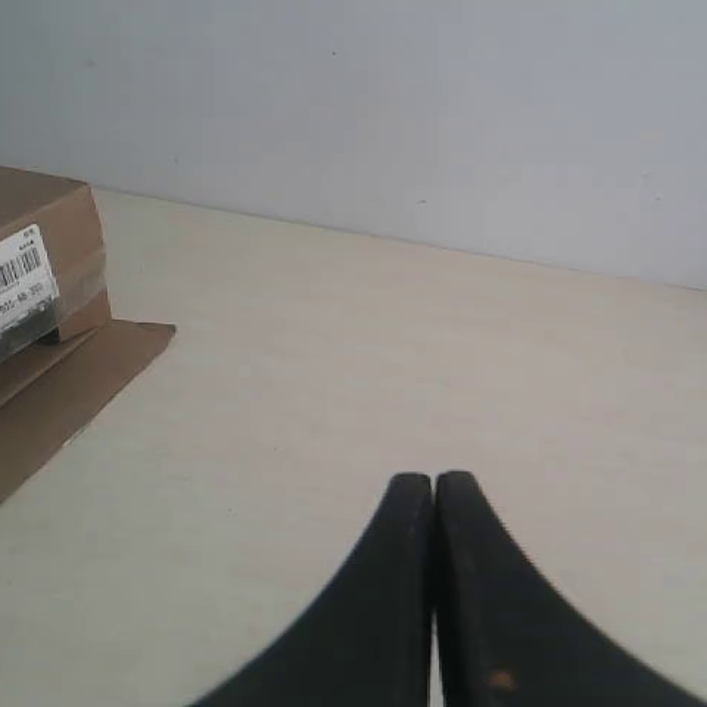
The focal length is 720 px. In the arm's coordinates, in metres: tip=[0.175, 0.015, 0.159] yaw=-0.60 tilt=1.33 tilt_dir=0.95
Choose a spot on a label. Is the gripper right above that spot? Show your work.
Label: pixel (0, 289)
Where the gripper would land: below the image
Gap right in the image ≈ -0.210 m
Gap up in the image ≈ 0.249 m
Image right, in the arm's axes = (cos(yaw), sin(yaw)) = (cos(-0.60), sin(-0.60)) = (0.825, -0.565)
Image up, in the arm's axes = (-sin(yaw), cos(yaw)) = (0.565, 0.825)
Move = gap right × image right + gap up × image up = -0.210 × (0.825, -0.565) + 0.249 × (0.565, 0.825) = (-0.033, 0.324) m
New position = tip + move = (0.175, 0.015) + (-0.033, 0.324) = (0.142, 0.339) m
Distance to move = √((-0.033)² + 0.324²) = 0.326 m
Lined up (within 0.02 m)? 0.326 ≥ 0.02, so no
